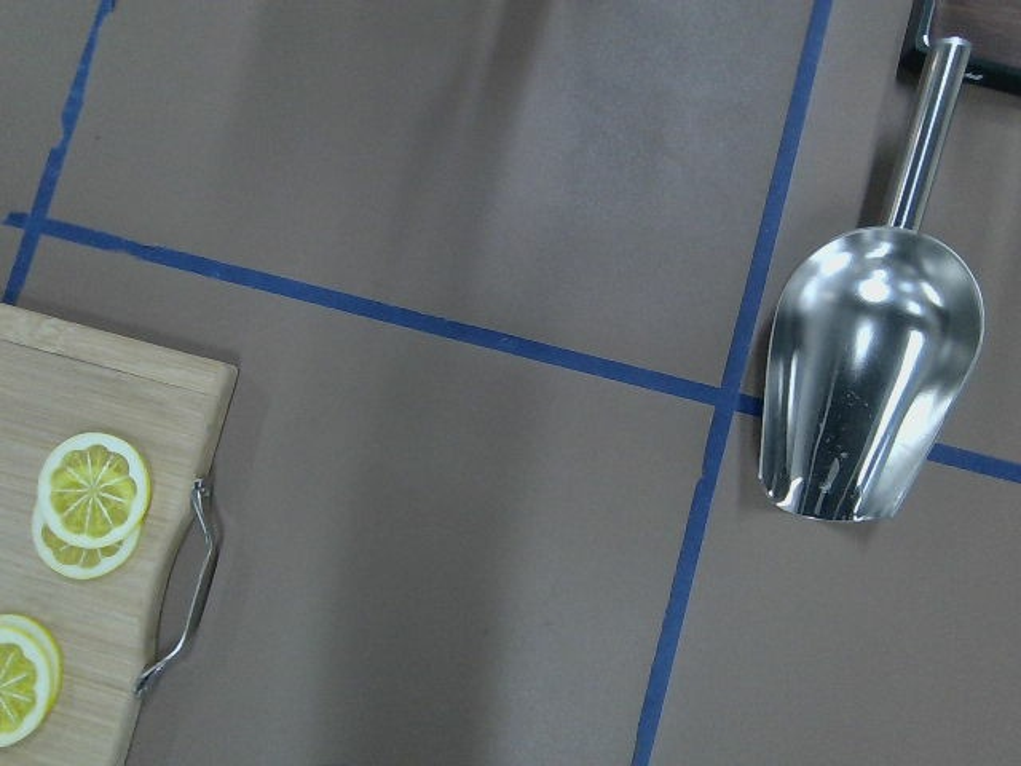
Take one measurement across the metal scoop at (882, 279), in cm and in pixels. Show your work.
Physical size ~ 8.2 cm
Edge pixels: (822, 248), (982, 330)
Apparent size = sqrt((982 - 822)**2 + (330 - 248)**2) = 180 px
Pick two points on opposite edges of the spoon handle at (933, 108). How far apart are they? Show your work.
Physical size ~ 9.3 cm
Edge pixels: (900, 227), (954, 36)
Apparent size = sqrt((954 - 900)**2 + (227 - 36)**2) = 198 px
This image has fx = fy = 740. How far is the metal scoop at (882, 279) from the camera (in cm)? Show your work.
Distance = focal length * physical size / apparent size = 740 * 8.2 / 180 = 33.7 cm
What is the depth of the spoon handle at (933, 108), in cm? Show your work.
Distance = focal length * physical size / apparent size = 740 * 9.3 / 198 = 34.8 cm
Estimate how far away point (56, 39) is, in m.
0.43
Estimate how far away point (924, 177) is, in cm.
35.9
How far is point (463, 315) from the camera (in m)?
0.40
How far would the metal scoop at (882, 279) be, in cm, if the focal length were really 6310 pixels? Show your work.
Distance = focal length * physical size / apparent size = 6310 * 8.2 / 180 = 287.5 cm
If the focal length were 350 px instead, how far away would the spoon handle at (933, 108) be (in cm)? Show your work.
Distance = focal length * physical size / apparent size = 350 * 9.3 / 198 = 16.4 cm
